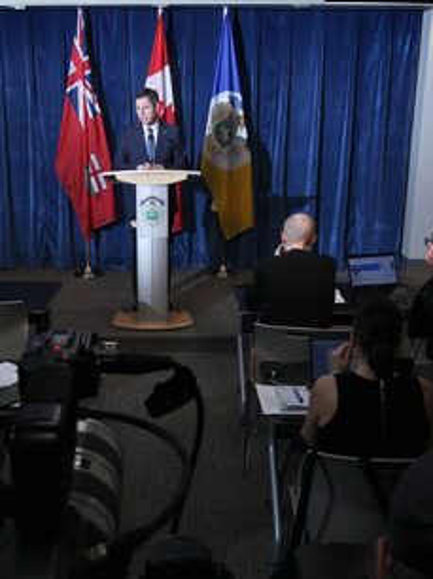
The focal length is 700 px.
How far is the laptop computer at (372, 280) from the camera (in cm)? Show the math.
Edges: (347, 277), (398, 277)
Real size ≈ 29.3 cm
Size in the image = 398 - 347 = 51 px
Distance = focal length · real size / size in the image = 700 · 29.3 / 51 = 402.2 cm
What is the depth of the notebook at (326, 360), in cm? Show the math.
Edges: (315, 337), (315, 379)
Real size ≈ 17.4 cm
Size in the image = 379 - 337 = 42 px
Distance = focal length · real size / size in the image = 700 · 17.4 / 42 = 290.0 cm
